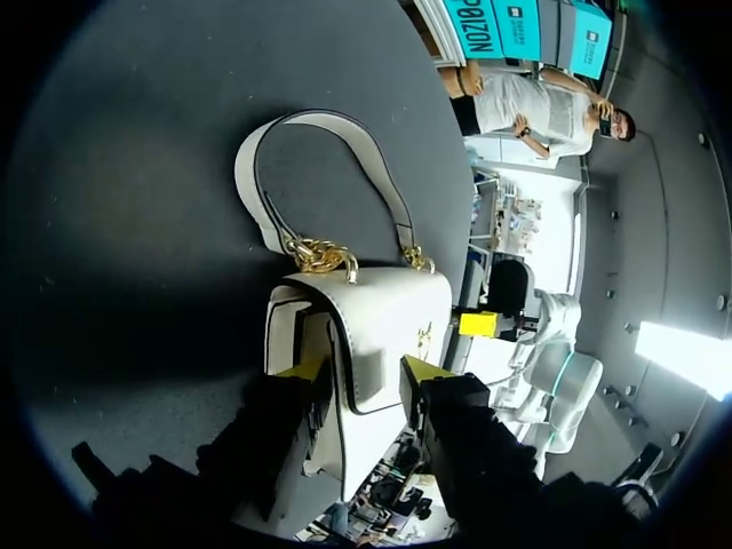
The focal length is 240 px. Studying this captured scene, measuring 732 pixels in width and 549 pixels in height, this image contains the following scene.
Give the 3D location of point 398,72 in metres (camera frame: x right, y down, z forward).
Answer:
(0.034, -0.207, 0.186)

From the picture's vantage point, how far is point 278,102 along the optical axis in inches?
3.70

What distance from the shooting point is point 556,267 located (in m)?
4.011

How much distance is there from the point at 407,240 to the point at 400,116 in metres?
0.129

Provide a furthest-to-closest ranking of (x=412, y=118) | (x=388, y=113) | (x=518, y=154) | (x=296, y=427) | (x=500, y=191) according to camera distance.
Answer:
1. (x=500, y=191)
2. (x=518, y=154)
3. (x=412, y=118)
4. (x=388, y=113)
5. (x=296, y=427)

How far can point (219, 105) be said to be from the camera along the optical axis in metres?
0.070

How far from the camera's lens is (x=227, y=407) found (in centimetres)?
9.7

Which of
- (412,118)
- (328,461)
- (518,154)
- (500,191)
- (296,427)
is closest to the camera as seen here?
(296,427)

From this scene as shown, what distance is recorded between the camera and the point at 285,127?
0.103 metres

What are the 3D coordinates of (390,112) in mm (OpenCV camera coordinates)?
(23, -146, 186)

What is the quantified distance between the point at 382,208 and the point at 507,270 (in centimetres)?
21.8

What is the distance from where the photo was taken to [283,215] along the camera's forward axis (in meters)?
0.116

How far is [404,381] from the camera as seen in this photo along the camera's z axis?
102 millimetres

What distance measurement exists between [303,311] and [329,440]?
0.064 m

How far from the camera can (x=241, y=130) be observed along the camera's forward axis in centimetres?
8.3

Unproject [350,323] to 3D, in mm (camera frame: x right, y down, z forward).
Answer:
(-6, 21, 100)

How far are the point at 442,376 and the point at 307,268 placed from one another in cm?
7.9

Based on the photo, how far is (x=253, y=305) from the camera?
0.109m

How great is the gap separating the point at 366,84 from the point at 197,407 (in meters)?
0.238

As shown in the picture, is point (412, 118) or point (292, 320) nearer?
point (292, 320)

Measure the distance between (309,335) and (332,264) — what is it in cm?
3.8

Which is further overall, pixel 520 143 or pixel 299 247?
pixel 520 143

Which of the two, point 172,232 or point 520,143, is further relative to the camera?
point 520,143
